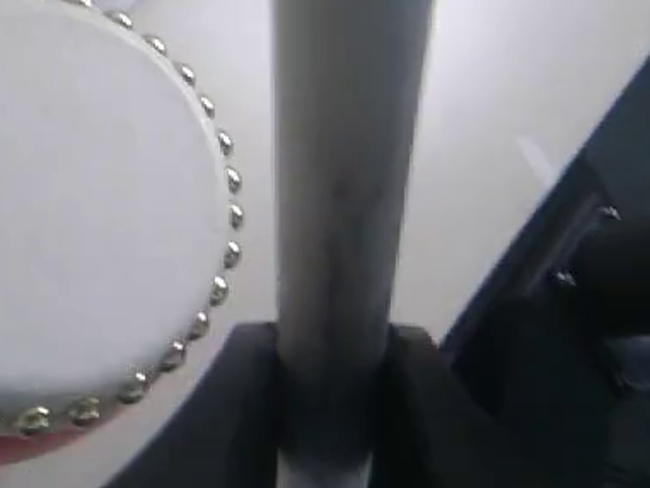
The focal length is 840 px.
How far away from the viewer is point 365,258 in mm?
93

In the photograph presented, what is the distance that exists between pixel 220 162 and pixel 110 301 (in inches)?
2.19

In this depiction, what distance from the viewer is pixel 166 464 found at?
8.2 centimetres

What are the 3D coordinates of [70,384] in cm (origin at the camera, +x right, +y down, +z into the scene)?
(-6.1, 3.4, 20.8)

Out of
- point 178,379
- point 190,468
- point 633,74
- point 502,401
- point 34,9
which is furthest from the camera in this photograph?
point 633,74

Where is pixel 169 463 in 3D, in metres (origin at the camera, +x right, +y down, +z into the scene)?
(-0.015, 0.021, 0.083)

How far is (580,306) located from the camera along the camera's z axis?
1.597 ft

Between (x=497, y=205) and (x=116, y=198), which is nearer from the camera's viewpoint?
(x=116, y=198)

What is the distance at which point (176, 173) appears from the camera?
23.6cm

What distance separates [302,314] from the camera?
0.330ft

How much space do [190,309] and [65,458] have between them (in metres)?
0.11

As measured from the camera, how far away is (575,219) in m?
0.51

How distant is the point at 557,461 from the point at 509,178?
16.2 centimetres

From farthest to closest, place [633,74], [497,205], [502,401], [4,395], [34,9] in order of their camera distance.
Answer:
1. [633,74]
2. [497,205]
3. [502,401]
4. [34,9]
5. [4,395]

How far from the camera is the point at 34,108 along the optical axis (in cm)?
21.2

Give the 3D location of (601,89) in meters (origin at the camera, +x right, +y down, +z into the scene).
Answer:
(0.199, -0.111, 0.597)

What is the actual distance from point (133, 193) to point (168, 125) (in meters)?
0.02

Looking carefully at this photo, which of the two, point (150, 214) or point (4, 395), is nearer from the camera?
point (4, 395)

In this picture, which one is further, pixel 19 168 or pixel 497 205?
pixel 497 205

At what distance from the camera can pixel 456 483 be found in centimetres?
8.0

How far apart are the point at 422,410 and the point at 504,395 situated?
37.7cm

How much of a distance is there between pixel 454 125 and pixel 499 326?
0.12m

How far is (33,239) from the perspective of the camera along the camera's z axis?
206 mm
